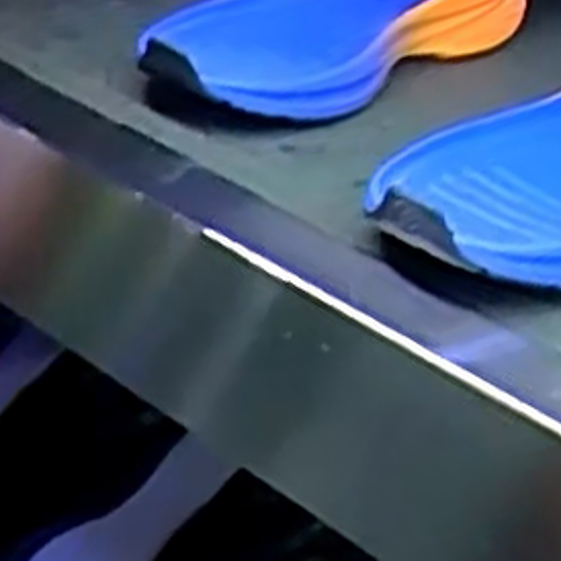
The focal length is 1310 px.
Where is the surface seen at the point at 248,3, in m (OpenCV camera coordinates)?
(-0.017, -0.144, 0.698)

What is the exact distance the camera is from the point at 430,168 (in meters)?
0.548

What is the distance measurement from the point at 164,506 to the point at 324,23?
0.402m

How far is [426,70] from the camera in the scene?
2.359 feet

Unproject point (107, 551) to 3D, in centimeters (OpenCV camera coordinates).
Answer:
(-12.9, 20.3, 95.9)

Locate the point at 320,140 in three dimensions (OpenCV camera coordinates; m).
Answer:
(0.018, -0.064, 0.615)

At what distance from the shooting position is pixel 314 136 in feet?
2.025

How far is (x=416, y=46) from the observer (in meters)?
0.700

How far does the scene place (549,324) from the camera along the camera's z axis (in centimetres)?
49.7

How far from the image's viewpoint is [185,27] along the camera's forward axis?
668 mm

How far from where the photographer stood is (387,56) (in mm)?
676

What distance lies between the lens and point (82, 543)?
96.8cm

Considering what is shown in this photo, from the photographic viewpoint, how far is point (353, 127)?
62.2 centimetres
